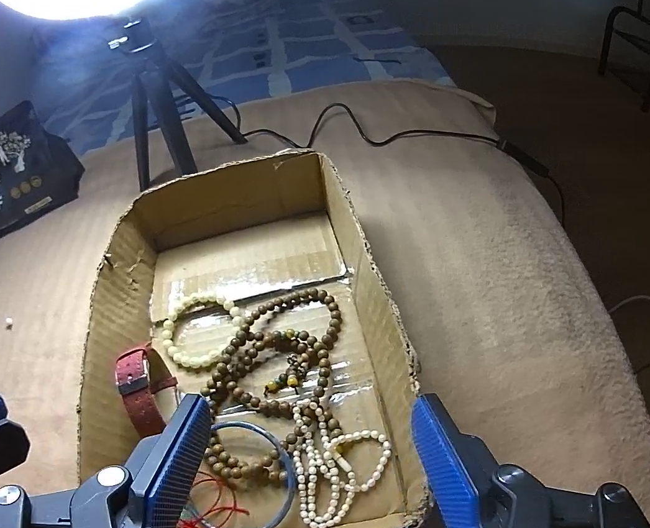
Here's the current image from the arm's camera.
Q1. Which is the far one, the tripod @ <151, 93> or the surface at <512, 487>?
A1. The tripod @ <151, 93>

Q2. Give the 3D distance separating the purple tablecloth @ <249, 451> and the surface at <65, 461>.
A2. Can't see any purple tablecloth

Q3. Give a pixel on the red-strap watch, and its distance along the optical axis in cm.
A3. <139, 385>, 18.0 centimeters

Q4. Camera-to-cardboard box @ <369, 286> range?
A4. 21.8 centimeters

